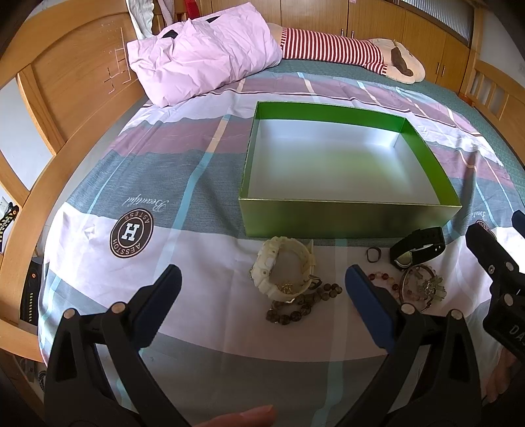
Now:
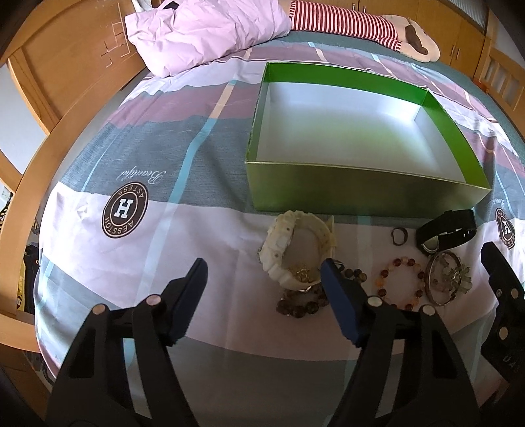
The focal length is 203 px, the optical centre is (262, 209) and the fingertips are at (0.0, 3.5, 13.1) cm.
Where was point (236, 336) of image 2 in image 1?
[232, 341]
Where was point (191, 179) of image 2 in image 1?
[192, 209]
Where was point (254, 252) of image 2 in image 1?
[247, 271]
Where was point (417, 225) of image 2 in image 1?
[390, 244]
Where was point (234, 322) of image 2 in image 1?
[230, 329]
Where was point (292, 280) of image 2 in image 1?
[278, 293]
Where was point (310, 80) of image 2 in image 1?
[297, 117]
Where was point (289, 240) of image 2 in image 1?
[275, 260]
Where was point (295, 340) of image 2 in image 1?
[283, 343]
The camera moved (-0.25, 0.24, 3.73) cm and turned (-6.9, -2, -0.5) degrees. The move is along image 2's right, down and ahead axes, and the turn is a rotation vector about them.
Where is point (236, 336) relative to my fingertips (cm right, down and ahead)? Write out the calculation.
In image 1: (232, 341)
Lens distortion: too large to triangulate
Depth: about 14.5 cm
Right of the camera: about -2.2 cm
Down from the camera: about 10.7 cm
Offset = (right, down, depth) - fingertips = (-2.2, 10.7, 14.5) - (0.0, 3.5, 13.1) = (-2.2, 7.2, 1.4) cm
Would the fingertips close on that exact spot? no
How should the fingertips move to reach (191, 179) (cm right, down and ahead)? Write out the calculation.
In image 1: (192, 209)
Lens distortion: small
Without the rotation = (192, 209) rotated by (6.9, 2, 0.5) degrees = (199, 184)
Shift in x = 199 - 191 = 8 px, too small to triangulate
Depth: about 22.7 cm
Right of the camera: about -8.3 cm
Down from the camera: about -3.4 cm
Offset = (right, down, depth) - fingertips = (-8.3, -3.4, 22.7) - (0.0, 3.5, 13.1) = (-8.3, -6.9, 9.6) cm
Would the fingertips close on that exact spot? no
